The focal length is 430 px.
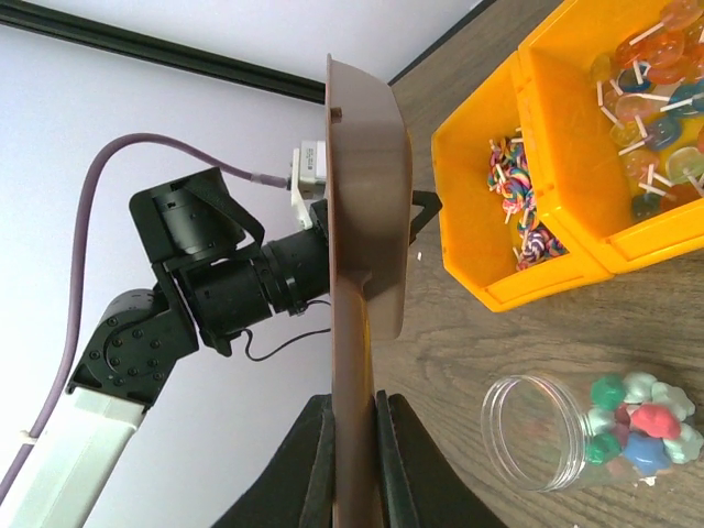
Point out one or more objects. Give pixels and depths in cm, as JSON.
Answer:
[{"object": "scoop", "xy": [369, 198], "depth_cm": 11.4}, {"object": "open jar", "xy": [528, 429], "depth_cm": 24.8}]

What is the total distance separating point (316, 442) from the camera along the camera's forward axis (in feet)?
0.228

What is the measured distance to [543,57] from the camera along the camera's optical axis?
0.318 meters

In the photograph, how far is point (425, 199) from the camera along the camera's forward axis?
346 mm

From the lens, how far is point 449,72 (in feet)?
1.819

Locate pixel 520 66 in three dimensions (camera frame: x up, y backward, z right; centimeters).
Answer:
(14.9, -32.2, 12.9)

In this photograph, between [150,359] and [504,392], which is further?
[150,359]

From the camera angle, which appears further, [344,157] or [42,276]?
[42,276]

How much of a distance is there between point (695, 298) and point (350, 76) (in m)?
0.270

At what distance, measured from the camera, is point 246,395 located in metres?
0.734

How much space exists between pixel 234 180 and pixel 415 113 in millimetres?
323

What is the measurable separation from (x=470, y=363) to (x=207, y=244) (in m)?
0.306

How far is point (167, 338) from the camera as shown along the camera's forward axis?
0.983ft

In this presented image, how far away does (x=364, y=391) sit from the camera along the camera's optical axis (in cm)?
8.3

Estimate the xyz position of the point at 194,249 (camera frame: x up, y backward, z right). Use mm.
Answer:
(10, -301, -109)

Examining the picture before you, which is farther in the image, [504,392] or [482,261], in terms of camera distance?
[482,261]

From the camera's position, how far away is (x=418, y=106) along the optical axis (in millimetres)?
622

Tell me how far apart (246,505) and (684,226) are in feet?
0.932
